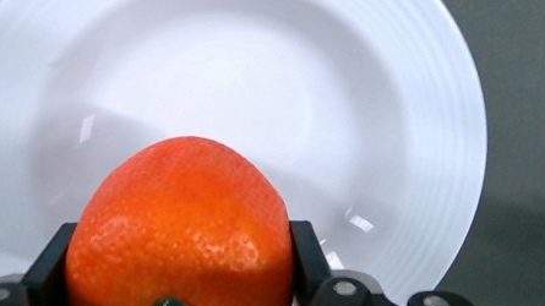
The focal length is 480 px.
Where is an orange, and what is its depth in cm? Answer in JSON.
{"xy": [178, 225], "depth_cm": 12.1}
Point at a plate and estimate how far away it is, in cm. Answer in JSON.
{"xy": [227, 29], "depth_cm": 20.8}
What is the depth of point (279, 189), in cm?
22.6
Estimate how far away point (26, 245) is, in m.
0.218
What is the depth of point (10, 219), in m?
0.216
